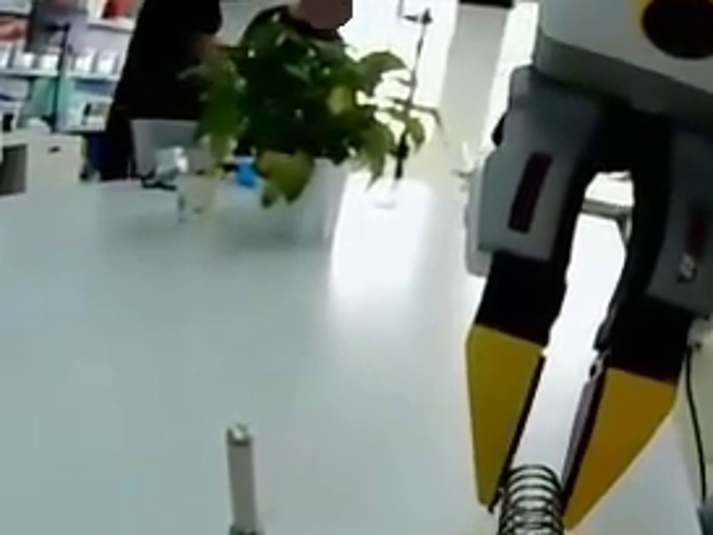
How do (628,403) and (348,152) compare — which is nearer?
(628,403)

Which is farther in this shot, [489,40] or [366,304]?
[489,40]

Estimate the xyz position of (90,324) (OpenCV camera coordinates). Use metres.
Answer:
(-0.243, 0.045, 0.453)

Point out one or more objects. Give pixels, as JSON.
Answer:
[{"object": "spring", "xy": [528, 531]}]

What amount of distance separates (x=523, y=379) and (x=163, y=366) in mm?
326

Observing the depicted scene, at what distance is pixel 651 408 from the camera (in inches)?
4.99

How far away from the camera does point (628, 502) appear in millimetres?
272

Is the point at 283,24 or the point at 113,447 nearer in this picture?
the point at 113,447

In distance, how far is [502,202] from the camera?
15.2cm

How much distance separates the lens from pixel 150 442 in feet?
0.985

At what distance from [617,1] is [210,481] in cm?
27.9

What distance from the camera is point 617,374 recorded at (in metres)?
0.131

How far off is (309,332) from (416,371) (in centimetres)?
11.3

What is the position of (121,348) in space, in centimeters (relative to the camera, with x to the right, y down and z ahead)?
(-19.4, 6.0, 41.7)

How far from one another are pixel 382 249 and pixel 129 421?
1.910ft

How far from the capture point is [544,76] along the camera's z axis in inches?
6.16

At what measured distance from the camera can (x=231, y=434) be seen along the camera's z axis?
21.7 cm

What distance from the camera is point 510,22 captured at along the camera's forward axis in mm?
3990
